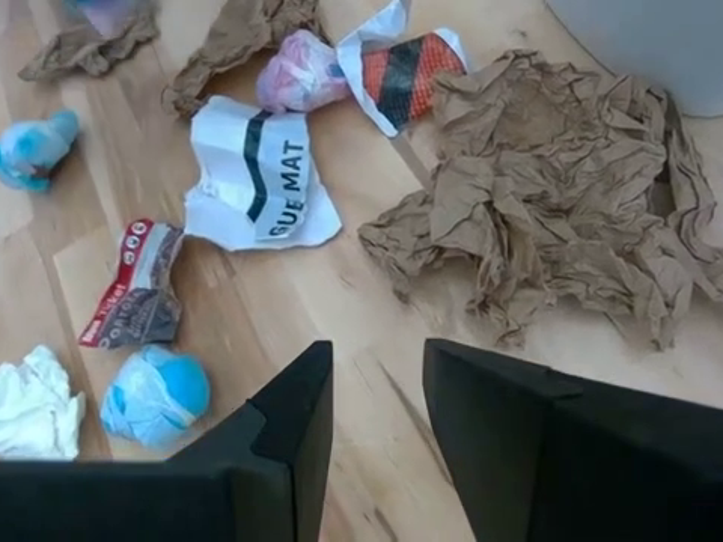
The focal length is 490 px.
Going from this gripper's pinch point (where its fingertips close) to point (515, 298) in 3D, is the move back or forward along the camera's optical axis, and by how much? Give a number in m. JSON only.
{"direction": "forward", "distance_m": 0.109}

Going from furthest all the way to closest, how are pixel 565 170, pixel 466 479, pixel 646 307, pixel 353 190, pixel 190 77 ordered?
pixel 190 77
pixel 353 190
pixel 565 170
pixel 646 307
pixel 466 479

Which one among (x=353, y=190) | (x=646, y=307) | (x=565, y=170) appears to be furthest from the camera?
(x=353, y=190)

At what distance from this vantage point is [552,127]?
0.26 metres

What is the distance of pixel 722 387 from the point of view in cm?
22.0

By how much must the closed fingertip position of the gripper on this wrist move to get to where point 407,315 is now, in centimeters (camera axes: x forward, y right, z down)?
(14.4, 2.0, 0.4)

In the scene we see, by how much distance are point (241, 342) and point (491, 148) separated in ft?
0.56

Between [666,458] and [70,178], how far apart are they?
370mm

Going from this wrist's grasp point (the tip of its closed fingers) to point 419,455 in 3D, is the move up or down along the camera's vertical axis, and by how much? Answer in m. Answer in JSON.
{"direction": "down", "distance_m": 0.068}

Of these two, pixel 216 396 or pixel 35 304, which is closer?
pixel 216 396

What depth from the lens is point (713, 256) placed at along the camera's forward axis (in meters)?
0.23

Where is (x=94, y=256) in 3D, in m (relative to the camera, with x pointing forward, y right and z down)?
(0.299, -0.170, -0.009)

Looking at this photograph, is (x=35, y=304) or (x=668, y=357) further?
(x=35, y=304)

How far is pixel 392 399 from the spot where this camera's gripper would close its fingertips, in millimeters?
139

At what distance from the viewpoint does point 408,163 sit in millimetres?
283

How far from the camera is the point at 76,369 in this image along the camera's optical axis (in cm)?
27.5

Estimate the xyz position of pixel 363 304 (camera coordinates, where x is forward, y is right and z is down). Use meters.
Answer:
(0.260, 0.001, 0.018)

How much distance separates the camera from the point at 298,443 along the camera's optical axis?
67 mm

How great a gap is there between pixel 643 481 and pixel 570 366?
212 millimetres

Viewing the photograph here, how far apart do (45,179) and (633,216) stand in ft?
1.15

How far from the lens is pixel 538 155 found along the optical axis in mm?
257

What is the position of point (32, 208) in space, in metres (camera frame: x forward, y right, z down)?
(0.321, -0.227, -0.043)

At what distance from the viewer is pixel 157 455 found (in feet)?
0.82

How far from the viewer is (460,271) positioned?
0.26 m

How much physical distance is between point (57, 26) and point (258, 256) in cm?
28.5

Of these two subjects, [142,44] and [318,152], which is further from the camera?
[142,44]

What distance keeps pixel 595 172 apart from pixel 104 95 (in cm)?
32.7
